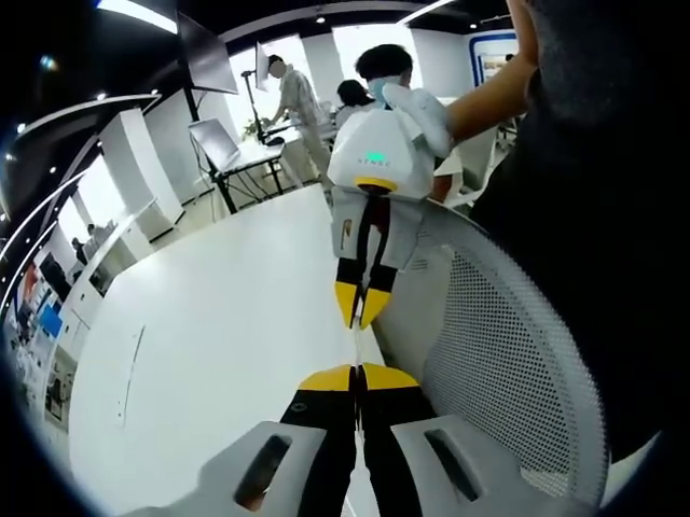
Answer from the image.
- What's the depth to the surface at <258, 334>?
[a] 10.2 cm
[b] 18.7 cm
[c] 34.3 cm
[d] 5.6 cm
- [c] 34.3 cm
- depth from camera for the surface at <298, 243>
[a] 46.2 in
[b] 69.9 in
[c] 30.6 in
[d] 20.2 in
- [d] 20.2 in
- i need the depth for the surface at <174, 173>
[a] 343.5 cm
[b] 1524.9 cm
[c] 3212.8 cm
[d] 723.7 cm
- [a] 343.5 cm
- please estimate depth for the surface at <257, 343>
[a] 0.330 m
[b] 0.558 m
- [a] 0.330 m
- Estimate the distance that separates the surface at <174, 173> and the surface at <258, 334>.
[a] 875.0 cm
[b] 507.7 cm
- [b] 507.7 cm
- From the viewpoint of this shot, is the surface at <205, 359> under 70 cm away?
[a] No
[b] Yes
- [b] Yes
